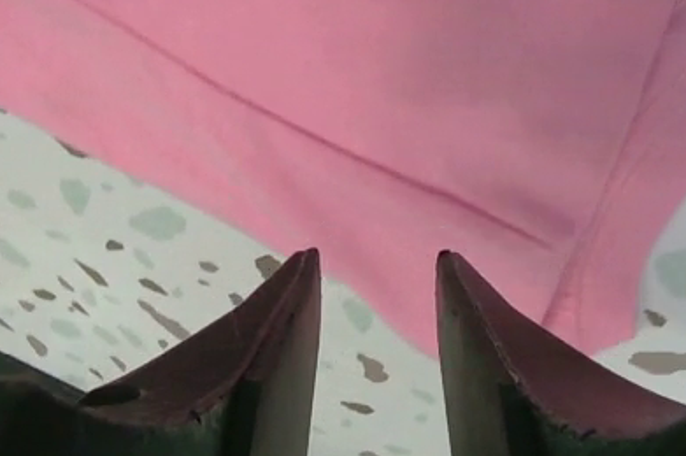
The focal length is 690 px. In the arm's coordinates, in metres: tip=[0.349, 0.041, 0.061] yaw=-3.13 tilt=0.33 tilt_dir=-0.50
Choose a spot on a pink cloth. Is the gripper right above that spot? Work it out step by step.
Pink cloth: pixel (393, 6)
Where the gripper would land: (433, 122)
Error right in the image: about -0.012 m
Error up in the image: about 0.033 m
Image right, in the arm's axes = (cos(yaw), sin(yaw)) = (cos(-3.13), sin(-3.13)) = (-1.000, -0.012)
Image up, in the arm's axes = (-sin(yaw), cos(yaw)) = (0.012, -1.000)
Move = error right * image right + error up * image up = -0.012 * (-1.000, -0.012) + 0.033 * (0.012, -1.000) = (0.012, -0.033) m
Goal = tip + move = (0.349, 0.041) + (0.012, -0.033) = (0.361, 0.008) m
Length of the move = sqrt(0.012^2 + (-0.033)^2) = 0.035 m
Lined up (within 0.02 m)? 0.035 >= 0.02, so no
